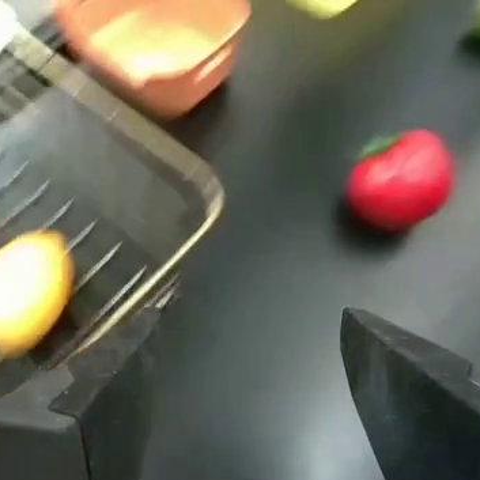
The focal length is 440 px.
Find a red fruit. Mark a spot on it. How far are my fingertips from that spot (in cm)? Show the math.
Where the fingertips would meet: at (254, 326), depth ≈ 11.0 cm
Red fruit: at (401, 181), depth ≈ 29.1 cm
Ahead = object depth - fingertip depth = 29.1 - 11.0 = 18.1 cm
Right of the fingertips ≈ 11.5 cm
Down from the fingertips ≈ -6.4 cm
Distance = sqrt(ahead^2 + right^2 + down^2) = sqrt(18.1^2 + 11.5^2 + (-6.4)^2) = 22.4 cm
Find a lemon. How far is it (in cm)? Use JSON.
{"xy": [14, 303], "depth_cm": 26.3}
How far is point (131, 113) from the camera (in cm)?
39.5
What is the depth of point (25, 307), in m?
0.265
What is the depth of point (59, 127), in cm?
38.9
